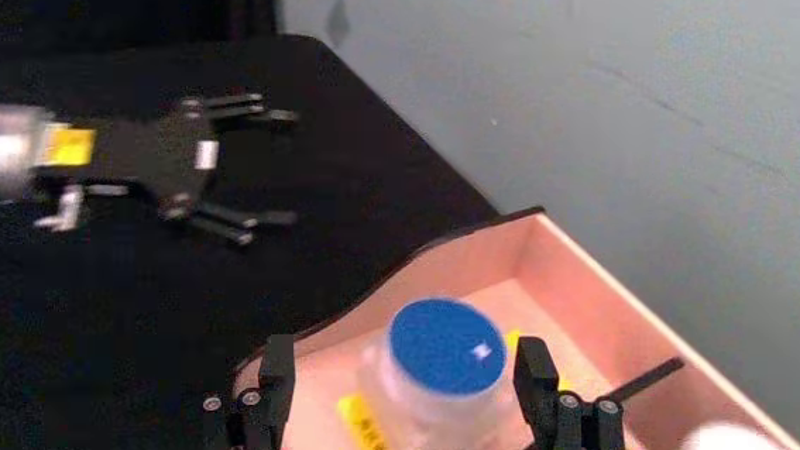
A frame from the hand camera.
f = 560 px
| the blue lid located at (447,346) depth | 0.240 metres. |
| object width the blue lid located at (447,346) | 0.050 metres. |
